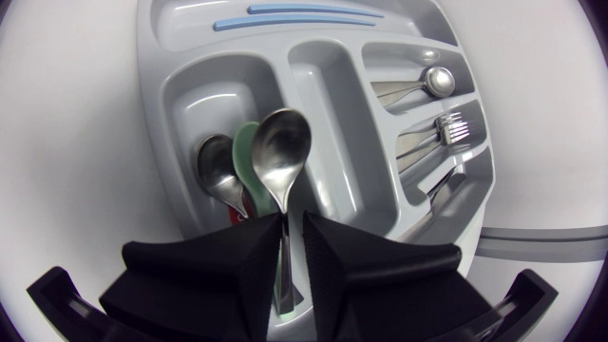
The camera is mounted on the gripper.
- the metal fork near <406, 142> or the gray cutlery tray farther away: The metal fork
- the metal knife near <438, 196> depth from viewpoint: 8 inches
